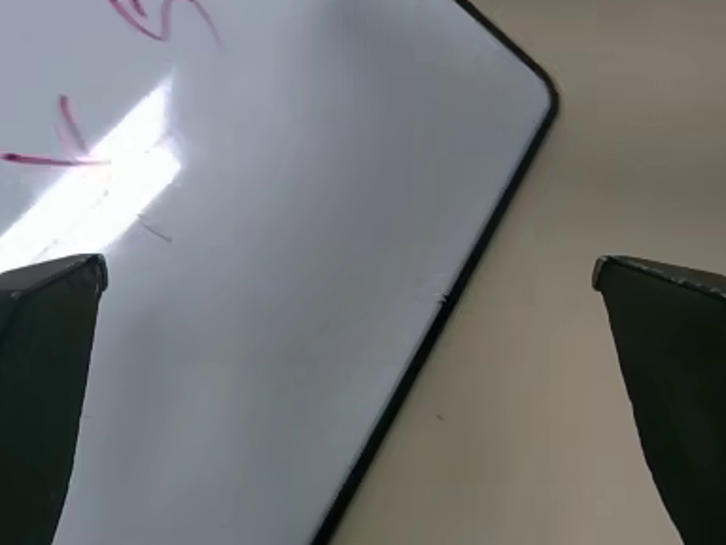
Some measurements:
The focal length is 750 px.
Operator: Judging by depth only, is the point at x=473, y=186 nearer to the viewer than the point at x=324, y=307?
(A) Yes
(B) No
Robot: B
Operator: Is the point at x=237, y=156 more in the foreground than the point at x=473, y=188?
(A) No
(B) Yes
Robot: B
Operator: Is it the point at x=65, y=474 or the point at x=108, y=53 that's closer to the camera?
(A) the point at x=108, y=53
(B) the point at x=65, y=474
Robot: B
